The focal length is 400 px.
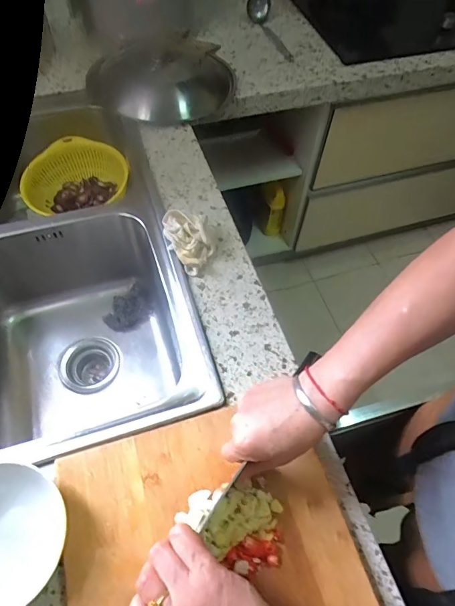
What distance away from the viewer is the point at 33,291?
0.80m

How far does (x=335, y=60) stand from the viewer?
36.84 inches

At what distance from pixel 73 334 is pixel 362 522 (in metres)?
0.60

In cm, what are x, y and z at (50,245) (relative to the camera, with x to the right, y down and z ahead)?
(-35.9, -11.6, 80.2)

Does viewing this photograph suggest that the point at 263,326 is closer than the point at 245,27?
Yes

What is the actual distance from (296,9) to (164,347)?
3.120 ft

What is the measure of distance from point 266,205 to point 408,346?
1.13 metres

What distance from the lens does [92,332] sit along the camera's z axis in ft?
2.60

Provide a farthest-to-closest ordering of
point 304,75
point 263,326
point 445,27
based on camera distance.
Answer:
point 445,27 → point 304,75 → point 263,326

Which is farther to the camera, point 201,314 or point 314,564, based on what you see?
point 201,314

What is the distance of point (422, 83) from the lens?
1.01 meters

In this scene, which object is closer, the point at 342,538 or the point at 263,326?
the point at 342,538

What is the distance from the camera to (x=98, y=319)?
802 millimetres

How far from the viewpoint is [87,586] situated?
15.43 inches

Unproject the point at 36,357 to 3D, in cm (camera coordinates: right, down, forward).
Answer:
(-36.8, 10.5, 76.2)

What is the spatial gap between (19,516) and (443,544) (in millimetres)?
421

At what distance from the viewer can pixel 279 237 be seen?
1512 mm

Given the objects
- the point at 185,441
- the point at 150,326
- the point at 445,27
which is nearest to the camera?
the point at 185,441

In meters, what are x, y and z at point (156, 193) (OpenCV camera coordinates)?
(-0.125, -0.194, 0.701)

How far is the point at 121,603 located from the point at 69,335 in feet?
1.67

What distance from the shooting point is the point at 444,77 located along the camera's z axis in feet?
3.33

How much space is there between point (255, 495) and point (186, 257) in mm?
344

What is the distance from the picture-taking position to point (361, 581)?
40.6 centimetres
